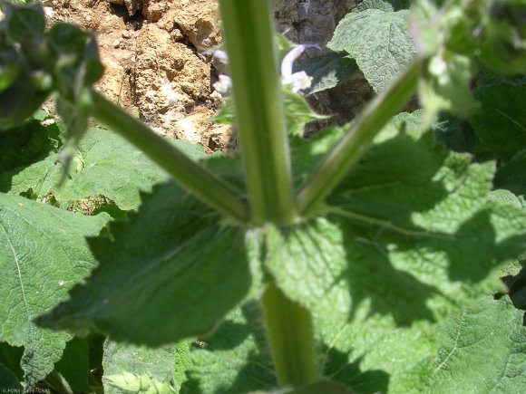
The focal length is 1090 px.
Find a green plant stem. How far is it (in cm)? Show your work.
Location: (172, 160)
Endpoints: (92, 99), (247, 216)
Size in the image = √((247 - 92)² + (216 - 99)²) = 194 px
Physical size ≈ 6.6 cm
Depth = focal length × physical size / size in the image = 1090 × 6.6 / 194 = 37.1 cm
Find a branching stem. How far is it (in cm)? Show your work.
Location: (355, 139)
Endpoints: (297, 208), (419, 63)
Size in the image = √((419 - 297)² + (208 - 63)²) = 189 px
Physical size ≈ 6.4 cm
Depth = focal length × physical size / size in the image = 1090 × 6.4 / 189 = 36.9 cm
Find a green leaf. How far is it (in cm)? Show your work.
Location: (161, 274)
Endpoints: (42, 325), (250, 235)
Size in the image = √((250 - 42)² + (325 - 235)²) = 227 px
Physical size ≈ 8.4 cm
Depth = focal length × physical size / size in the image = 1090 × 8.4 / 227 = 40.3 cm
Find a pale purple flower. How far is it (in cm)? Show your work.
Location: (294, 77)
Endpoints: (291, 50), (297, 92)
Size in the image = √((297 - 291)² + (92 - 50)²) = 42 px
Physical size ≈ 2.1 cm
Depth = focal length × physical size / size in the image = 1090 × 2.1 / 42 = 54.5 cm
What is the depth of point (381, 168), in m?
0.42
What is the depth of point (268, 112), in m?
0.37
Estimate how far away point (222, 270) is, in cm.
39.2
